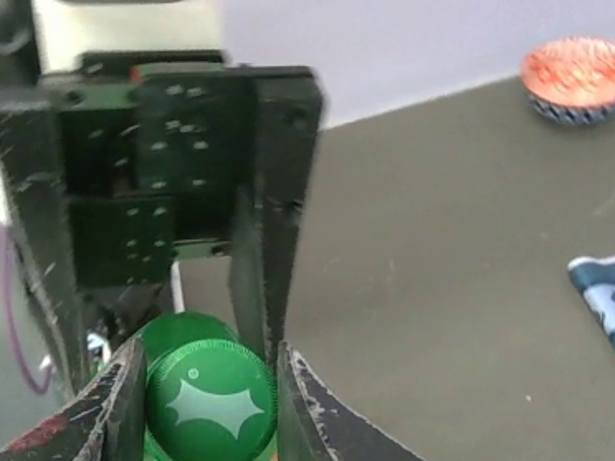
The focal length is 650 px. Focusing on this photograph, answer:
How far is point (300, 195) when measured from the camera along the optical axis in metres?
0.229

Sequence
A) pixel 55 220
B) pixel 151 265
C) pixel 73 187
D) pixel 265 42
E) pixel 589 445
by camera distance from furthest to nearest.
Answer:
pixel 265 42, pixel 589 445, pixel 151 265, pixel 73 187, pixel 55 220

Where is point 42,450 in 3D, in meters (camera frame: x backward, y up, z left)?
(-0.081, -0.029, 0.035)

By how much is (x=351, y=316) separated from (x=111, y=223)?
430 millimetres

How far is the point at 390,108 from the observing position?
0.841 metres

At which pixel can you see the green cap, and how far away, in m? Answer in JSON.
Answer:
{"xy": [210, 408], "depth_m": 0.101}

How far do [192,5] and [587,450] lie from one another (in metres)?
0.483

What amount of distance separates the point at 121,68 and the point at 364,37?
63.8 centimetres

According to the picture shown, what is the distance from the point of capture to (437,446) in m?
0.548

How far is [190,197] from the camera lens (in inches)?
9.63

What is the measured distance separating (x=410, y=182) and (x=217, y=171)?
53.4 centimetres

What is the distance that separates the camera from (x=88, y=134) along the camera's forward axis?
219mm

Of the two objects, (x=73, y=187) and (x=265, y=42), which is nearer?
(x=73, y=187)

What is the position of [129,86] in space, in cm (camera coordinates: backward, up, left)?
(-21.0, 4.7, 5.8)

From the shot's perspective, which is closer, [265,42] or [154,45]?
[154,45]

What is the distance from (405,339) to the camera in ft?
2.032

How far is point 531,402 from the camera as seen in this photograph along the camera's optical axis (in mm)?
563

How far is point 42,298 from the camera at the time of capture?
20.5cm
